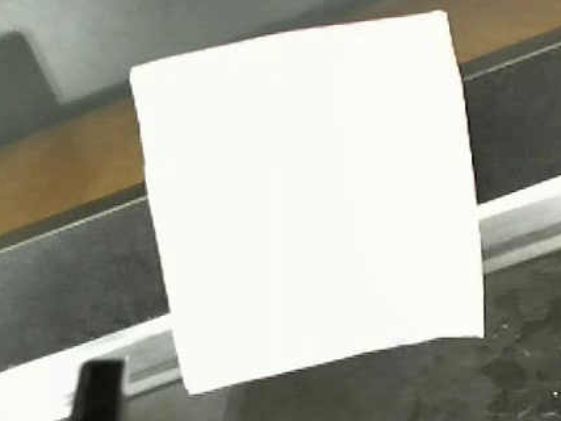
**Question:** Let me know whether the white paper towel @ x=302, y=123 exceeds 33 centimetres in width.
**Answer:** no

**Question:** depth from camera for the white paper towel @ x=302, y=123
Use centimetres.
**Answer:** Roughly 42.5 centimetres from the viewpoint.

